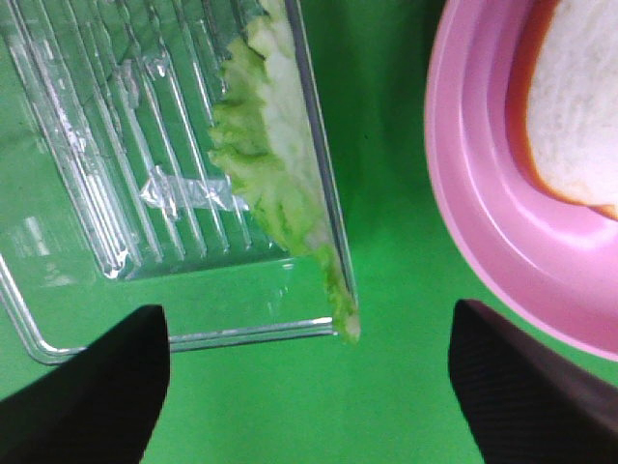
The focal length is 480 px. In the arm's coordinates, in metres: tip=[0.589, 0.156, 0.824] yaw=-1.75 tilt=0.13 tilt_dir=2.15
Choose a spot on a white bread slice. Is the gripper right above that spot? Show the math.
White bread slice: pixel (572, 99)
Spot straight below the gripper: (324, 193)
Gap right in the picture ≈ 0.081 m
Gap up in the picture ≈ 0.047 m
Picture right, in the arm's axes = (cos(yaw), sin(yaw)) = (cos(-1.75), sin(-1.75)) = (-0.178, -0.984)
Picture up, in the arm's axes = (-sin(yaw), cos(yaw)) = (0.984, -0.178)
Move = gap right * picture right + gap up * picture up = 0.081 * (-0.178, -0.984) + 0.047 * (0.984, -0.178) = (0.032, -0.088) m
Goal = tip + move = (0.589, 0.156) + (0.032, -0.088) = (0.621, 0.068) m
Length of the move = sqrt(0.032^2 + (-0.088)^2) = 0.094 m
Lined up (within 0.02 m)? 0.094 >= 0.02, so no
